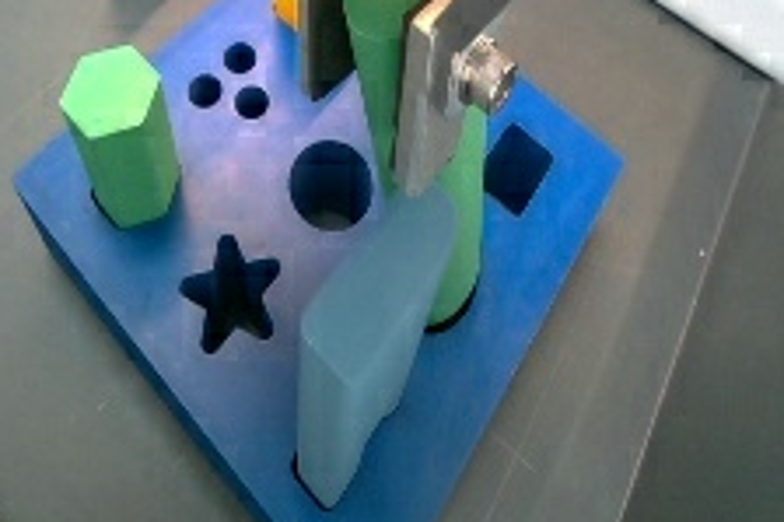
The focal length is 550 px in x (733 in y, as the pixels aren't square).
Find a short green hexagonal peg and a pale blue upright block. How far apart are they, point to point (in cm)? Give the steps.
Short green hexagonal peg: at (120, 138), depth ≈ 22.4 cm
Pale blue upright block: at (362, 369), depth ≈ 15.0 cm
Offset across the image ≈ 11.1 cm
Depth offset = 22.4 - 15.0 = 7.4 cm
Straight-line distance = sqrt(offset across the image^2 + depth offset^2) = sqrt(11.1^2 + 7.4^2) = 13.3 cm
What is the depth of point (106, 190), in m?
0.242
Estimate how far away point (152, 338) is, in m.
0.239
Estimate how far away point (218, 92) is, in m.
0.306
